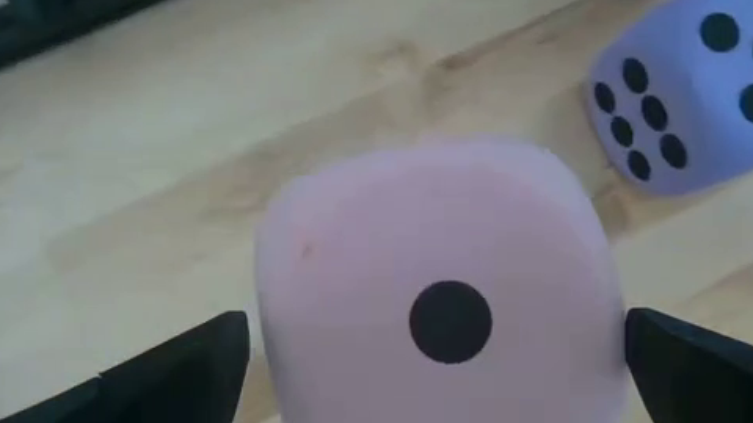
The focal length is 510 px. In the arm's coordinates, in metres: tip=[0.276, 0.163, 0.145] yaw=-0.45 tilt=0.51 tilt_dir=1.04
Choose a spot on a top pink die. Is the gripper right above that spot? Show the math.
Top pink die: at (440, 315)
Where the gripper would land: (444, 322)
Gap right in the image ≈ -0.002 m
Gap up in the image ≈ 0.001 m
Image right, in the arm's axes = (cos(yaw), sin(yaw)) = (cos(-0.45), sin(-0.45)) = (0.900, -0.435)
Image up, in the arm's axes = (-sin(yaw), cos(yaw)) = (0.435, 0.900)
Move = gap right · image right + gap up · image up = -0.002 · (0.900, -0.435) + 0.001 · (0.435, 0.900) = (-0.001, 0.002) m
New position = tip + move = (0.276, 0.163) + (-0.001, 0.002) = (0.275, 0.165) m
Length of the move = √((-0.001)² + 0.002²) = 0.002 m
Lined up (within 0.02 m)? 0.002 < 0.02, so yes
